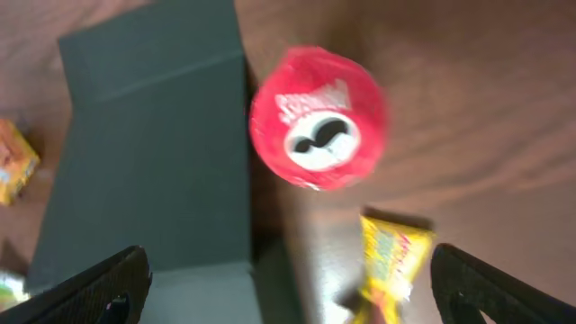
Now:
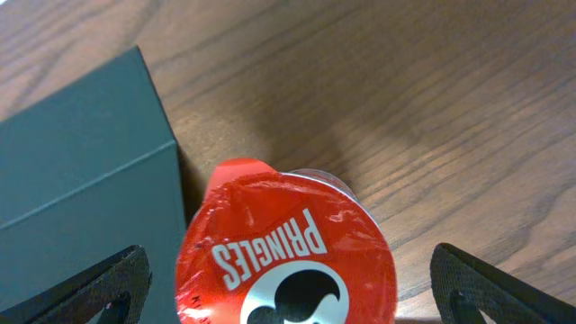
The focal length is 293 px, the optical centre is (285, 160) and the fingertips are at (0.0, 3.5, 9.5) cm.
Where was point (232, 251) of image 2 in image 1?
[288, 98]
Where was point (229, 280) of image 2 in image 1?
[283, 116]
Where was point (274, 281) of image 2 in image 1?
[312, 121]
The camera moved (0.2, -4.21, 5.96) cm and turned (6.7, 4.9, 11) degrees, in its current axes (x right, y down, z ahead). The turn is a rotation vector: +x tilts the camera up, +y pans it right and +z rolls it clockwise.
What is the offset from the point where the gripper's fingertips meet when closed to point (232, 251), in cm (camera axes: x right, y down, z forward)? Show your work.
Match in image 1: (288, 98)
Lens distortion: small
Without the rotation = (288, 98) rotated by (-6.7, -4.9, -11) degrees = (255, 136)
Shift in y = 136 - 251 = -115 px
Pixels from centre = 136 - 160 = -24 px
Depth = (focal length × move down - pixels from centre × move ahead) / shift = (293 × (-4.21) - (-24) × 5.96) / (-115) = (-1233.53 - (-143.04)) / (-115) = -1090.49 / (-115) = 9.5 cm
Right of the camera = (x - centre x) × depth / focal length = (232 - 285) × 9.5 / 293 = -1.7 cm
Down from the camera = (y - centre y) × depth / focal length = (251 - 160) × 9.5 / 293 = 3.0 cm
Offset = (right, down, depth) - fingertips = (-1.7, 3.0, 9.5) - (0.0, 3.5, 9.5) = (-1.7, -0.5, 0.0) cm
If I closed now, would that point be between the fingertips? yes
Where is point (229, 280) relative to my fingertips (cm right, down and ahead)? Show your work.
Match in image 1: (283, 116)
Lens distortion: small
Without the rotation = (283, 116) rotated by (-6.7, -4.9, -11) degrees = (253, 154)
Shift in y = 154 - 280 = -126 px
Pixels from centre = 154 - 160 = -6 px
Depth = (focal length × move down - pixels from centre × move ahead) / shift = (293 × (-4.21) - (-6) × 5.96) / (-126) = (-1233.53 - (-35.76)) / (-126) = -1197.77 / (-126) = 9.5 cm
Right of the camera = (x - centre x) × depth / focal length = (229 - 285) × 9.5 / 293 = -1.8 cm
Down from the camera = (y - centre y) × depth / focal length = (280 - 160) × 9.5 / 293 = 3.9 cm
Offset = (right, down, depth) - fingertips = (-1.8, 3.9, 9.5) - (0.0, 3.5, 9.5) = (-1.8, 0.4, 0.0) cm
If I closed now, would that point be between the fingertips? yes
